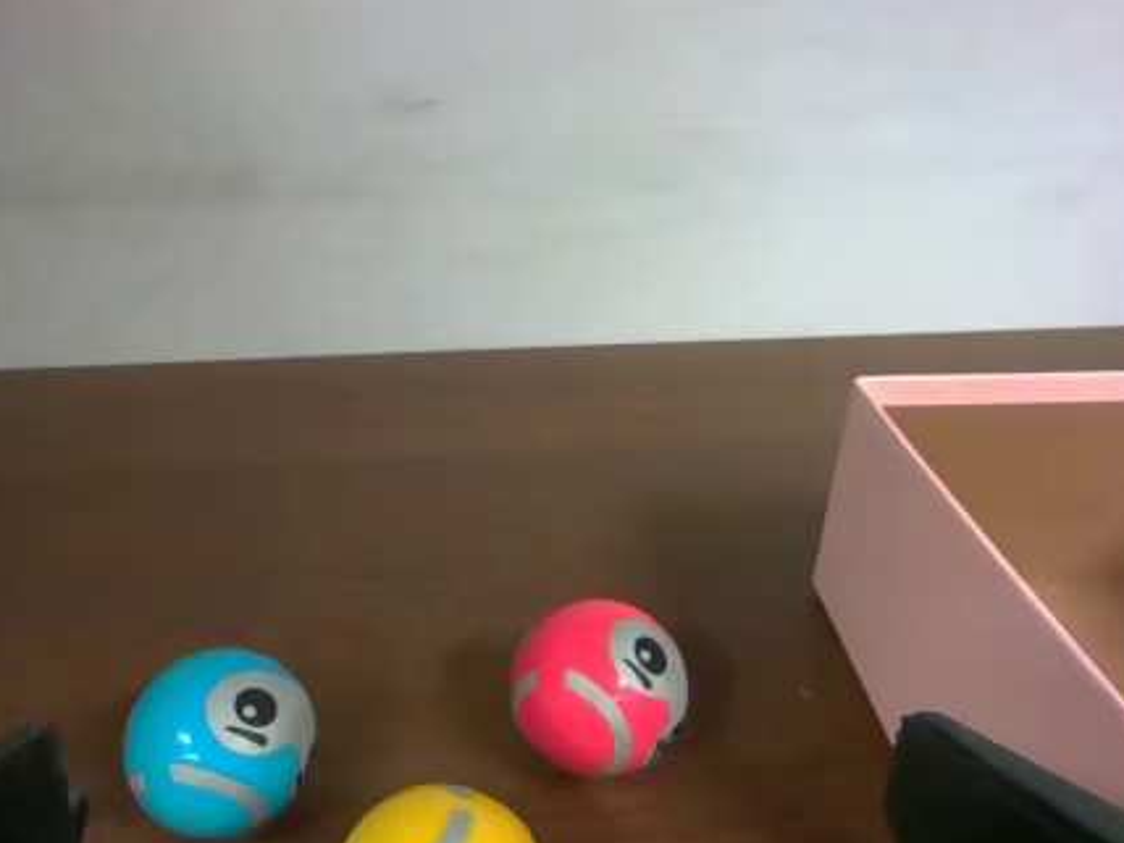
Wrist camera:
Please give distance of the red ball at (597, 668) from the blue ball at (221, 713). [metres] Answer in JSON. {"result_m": 0.115}
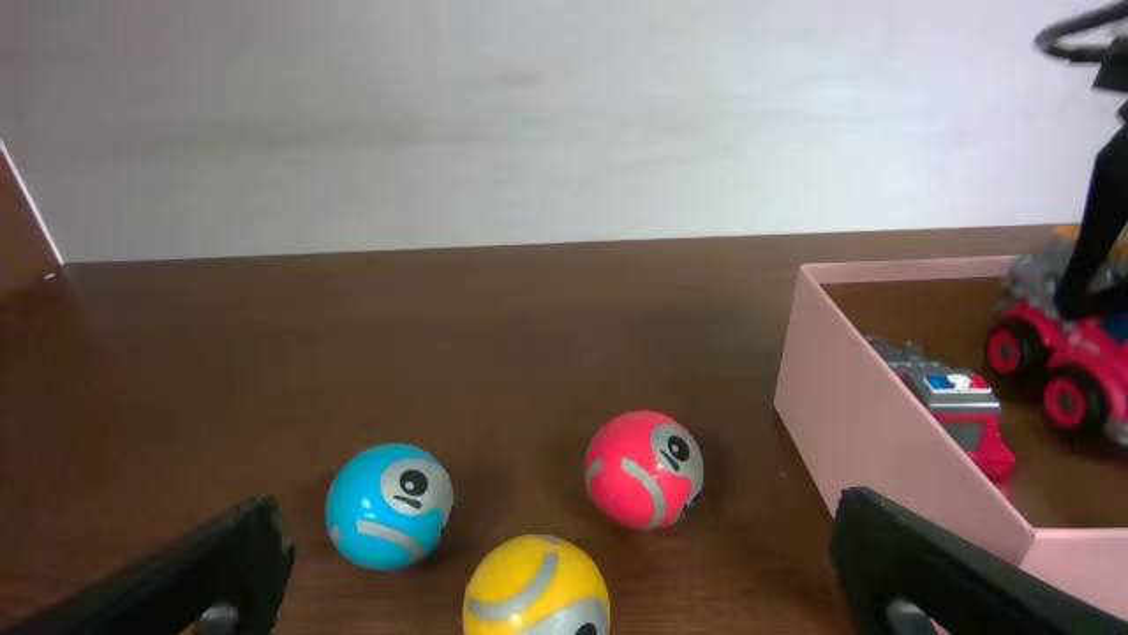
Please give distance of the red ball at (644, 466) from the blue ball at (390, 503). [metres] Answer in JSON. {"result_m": 0.116}
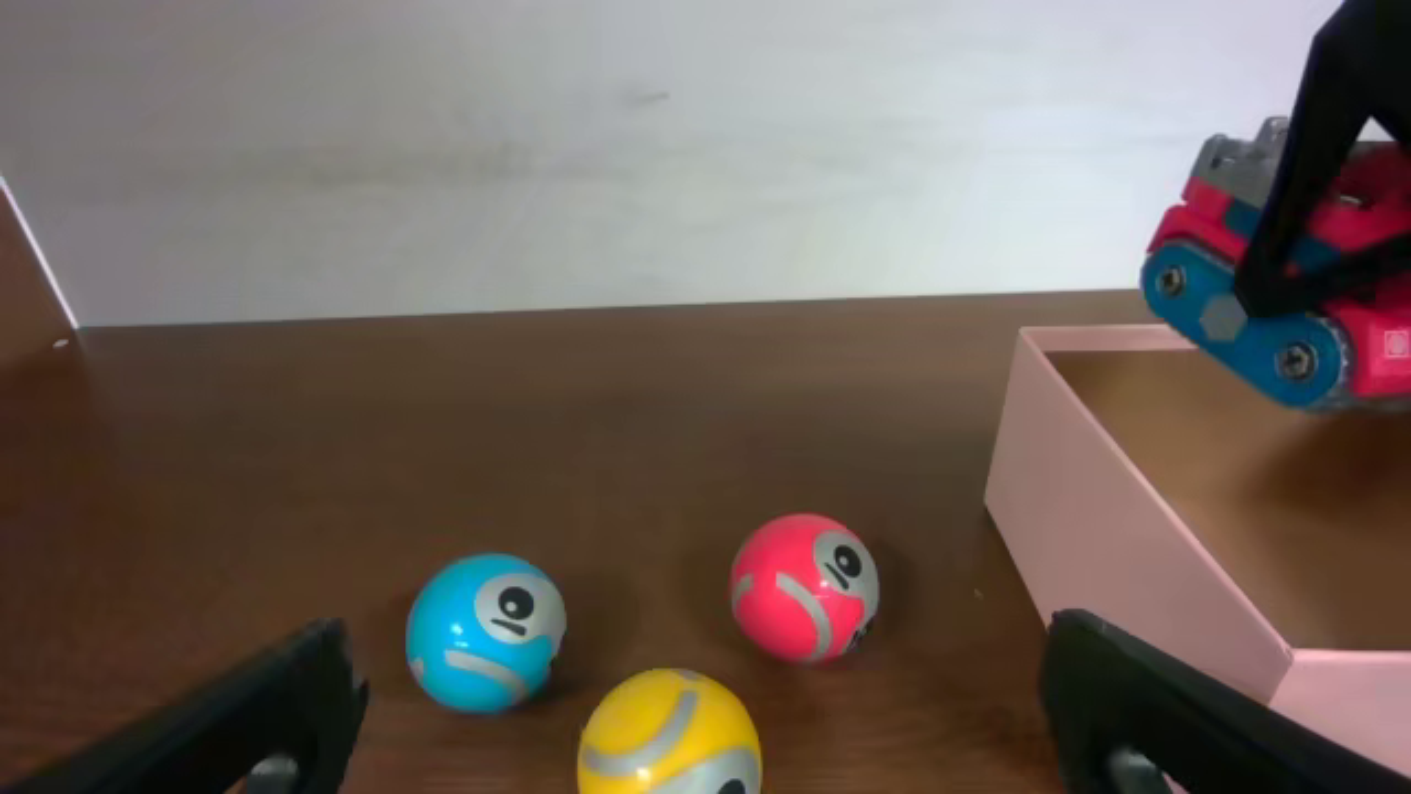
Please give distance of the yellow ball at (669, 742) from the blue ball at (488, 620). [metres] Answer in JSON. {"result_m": 0.082}
